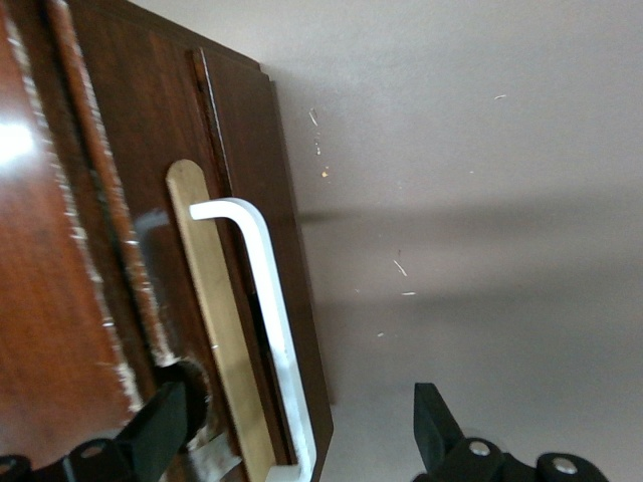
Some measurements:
Operator: In the gripper frame, how far must I translate up or down so I'm aligned with the white handle? No need to be exact.
Robot: Up: 8 centimetres
Operator: For alignment with the white handle, is a rightward move of the end effector required?
Robot: No
Operator: What depth would a depth sensor at the camera report for the white handle? No need to be exact.
Robot: 18 centimetres
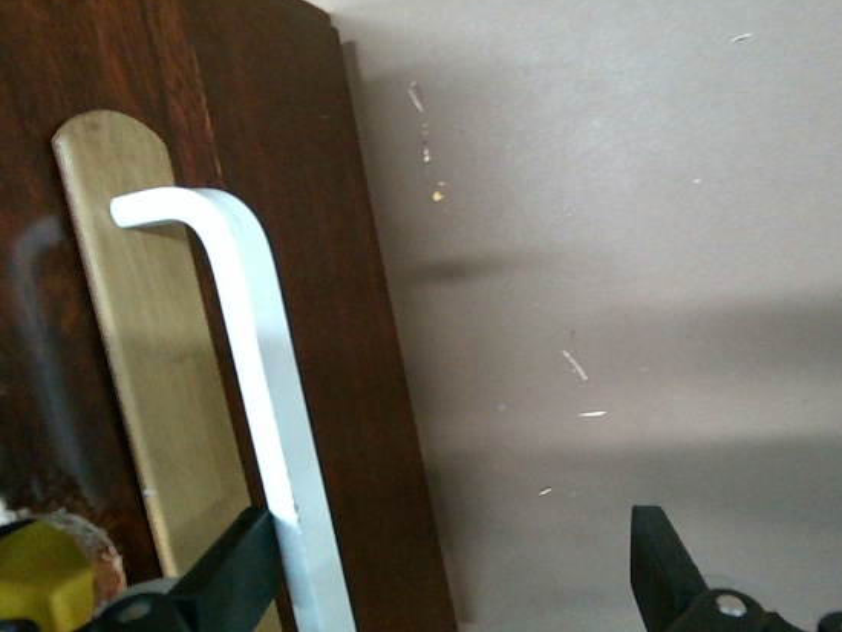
Operator: For alignment with the yellow block, is a rightward move of the end effector required?
Robot: No
Operator: What depth would a depth sensor at the camera report for the yellow block? No need to be exact.
Robot: 13 centimetres
